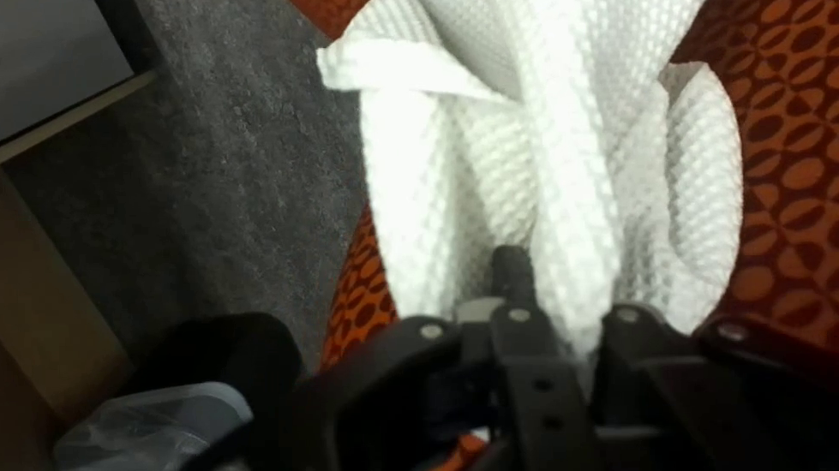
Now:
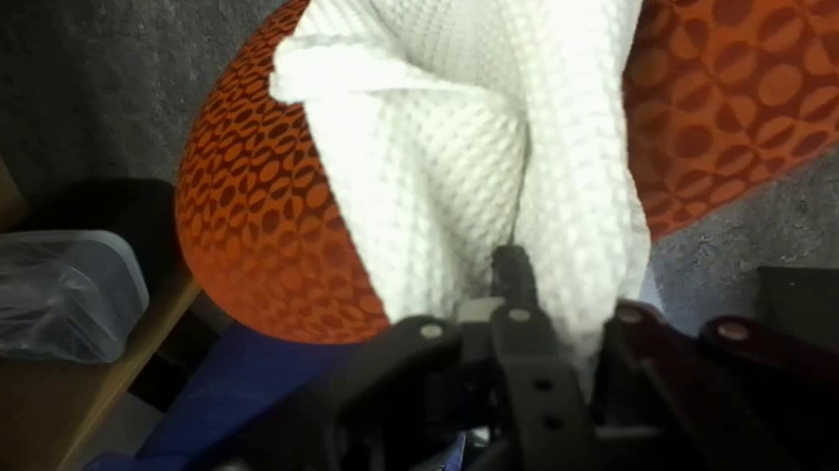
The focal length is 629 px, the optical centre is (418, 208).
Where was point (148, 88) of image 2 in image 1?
[237, 222]
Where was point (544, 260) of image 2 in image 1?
moved
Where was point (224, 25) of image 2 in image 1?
[308, 146]
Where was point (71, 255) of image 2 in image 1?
[184, 418]
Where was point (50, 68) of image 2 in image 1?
[138, 217]
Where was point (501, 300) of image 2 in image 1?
on the gripper
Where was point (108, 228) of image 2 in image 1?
[218, 378]
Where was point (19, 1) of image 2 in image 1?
[103, 157]
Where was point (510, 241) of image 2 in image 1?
moved
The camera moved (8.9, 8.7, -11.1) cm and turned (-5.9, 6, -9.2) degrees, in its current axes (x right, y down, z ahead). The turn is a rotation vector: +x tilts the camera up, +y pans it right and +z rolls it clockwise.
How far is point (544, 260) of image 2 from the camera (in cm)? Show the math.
Match in image 1: it moved, so can't triangulate
Depth ≈ 15.3 cm
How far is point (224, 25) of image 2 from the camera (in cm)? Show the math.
Match in image 1: (308, 146)
Lens distortion: small
With the camera's turn undone = (308, 146) rotated by (5.9, -6, 9.2) degrees = (254, 55)
Disparity in x = 254 - 224 = 30 px
Pixels from centre = 254 - 418 = -164 px
Depth = (focal length * move right - pixels from centre * move ahead) / disparity = (629 * 8.9 - (-164) * (-11.1)) / 30 = (5598.1 - 1820.4) / 30 = 3777.7 / 30 = 125.9 cm
